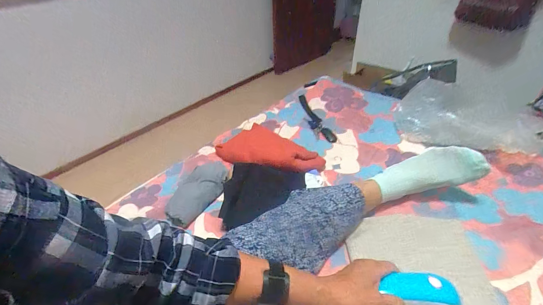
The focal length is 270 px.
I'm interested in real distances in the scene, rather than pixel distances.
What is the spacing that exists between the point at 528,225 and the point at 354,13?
1524mm

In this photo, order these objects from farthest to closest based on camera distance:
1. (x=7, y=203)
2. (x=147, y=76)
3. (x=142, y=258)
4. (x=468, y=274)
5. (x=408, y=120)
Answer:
(x=408, y=120), (x=147, y=76), (x=468, y=274), (x=142, y=258), (x=7, y=203)

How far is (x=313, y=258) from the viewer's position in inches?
19.65

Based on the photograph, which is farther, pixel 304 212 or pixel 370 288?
pixel 304 212

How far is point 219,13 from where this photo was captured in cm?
28.7

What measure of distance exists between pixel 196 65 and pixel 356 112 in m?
0.550

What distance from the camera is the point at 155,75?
58.5 cm

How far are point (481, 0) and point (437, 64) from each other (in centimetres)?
27.0

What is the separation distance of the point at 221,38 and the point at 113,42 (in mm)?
323

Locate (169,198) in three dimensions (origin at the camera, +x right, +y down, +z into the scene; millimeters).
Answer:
(-249, 112, 661)

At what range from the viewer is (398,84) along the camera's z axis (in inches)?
52.19

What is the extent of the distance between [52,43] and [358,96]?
2.796ft

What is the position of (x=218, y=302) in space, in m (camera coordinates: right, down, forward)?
(-0.064, 0.180, 0.326)

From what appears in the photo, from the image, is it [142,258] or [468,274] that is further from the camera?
[468,274]

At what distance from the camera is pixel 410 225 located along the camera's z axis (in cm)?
55.4

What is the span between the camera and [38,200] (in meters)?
0.212

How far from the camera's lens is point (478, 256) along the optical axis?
0.507 m

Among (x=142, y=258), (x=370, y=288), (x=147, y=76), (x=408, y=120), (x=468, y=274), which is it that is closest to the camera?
(x=142, y=258)

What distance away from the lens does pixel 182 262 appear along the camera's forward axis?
0.323m

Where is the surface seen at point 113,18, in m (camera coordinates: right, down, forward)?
(-0.301, -0.254, 0.514)

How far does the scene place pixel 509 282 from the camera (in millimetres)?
474

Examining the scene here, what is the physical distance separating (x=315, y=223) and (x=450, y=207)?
0.332m

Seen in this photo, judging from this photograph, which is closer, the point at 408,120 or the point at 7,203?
the point at 7,203
